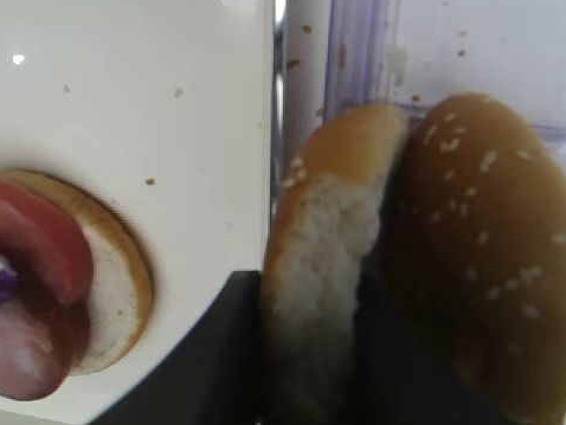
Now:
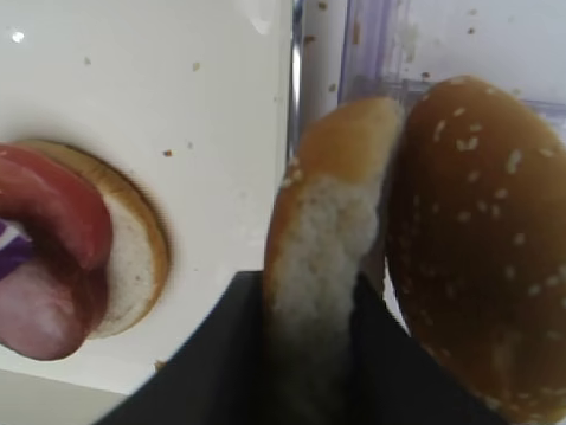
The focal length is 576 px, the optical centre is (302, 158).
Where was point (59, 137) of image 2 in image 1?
[38, 167]
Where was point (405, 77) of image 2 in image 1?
[394, 101]
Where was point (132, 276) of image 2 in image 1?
[114, 310]
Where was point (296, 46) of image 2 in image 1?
[278, 73]
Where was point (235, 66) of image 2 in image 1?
[218, 92]
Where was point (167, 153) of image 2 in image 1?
[150, 181]
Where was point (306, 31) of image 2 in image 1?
[288, 56]
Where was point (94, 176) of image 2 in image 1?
[73, 207]
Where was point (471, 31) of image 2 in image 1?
[462, 53]
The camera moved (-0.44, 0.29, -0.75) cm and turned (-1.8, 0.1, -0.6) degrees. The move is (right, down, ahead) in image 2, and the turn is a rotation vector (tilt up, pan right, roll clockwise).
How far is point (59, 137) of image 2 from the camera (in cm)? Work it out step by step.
Match in image 1: (38, 167)
Lens distortion: small
Corrected for the turn = (38, 167) rotated by (1.8, -0.1, 0.6) degrees = (37, 146)
Disparity in x = 37 − 59 = -22 px
Pixels from centre = 37 − 302 = -265 px
Depth = (focal length × move right − pixels from centre × move ahead) / disparity = (576 × (-0.44) − (-265) × (-0.75)) / (-22) = (-253.44 − 198.75) / (-22) = -452.19 / (-22) = 20.6 cm
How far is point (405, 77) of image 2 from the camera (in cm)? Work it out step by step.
Match in image 1: (394, 101)
Lens distortion: small
Corrected for the turn = (394, 101) rotated by (1.8, -0.1, 0.6) degrees = (394, 84)
Disparity in x = 394 − 405 = -11 px
Pixels from centre = 394 − 302 = 92 px
Depth = (focal length × move right − pixels from centre × move ahead) / disparity = (576 × (-0.44) − 92 × (-0.75)) / (-11) = (-253.44 − (-69)) / (-11) = -184.44 / (-11) = 16.8 cm
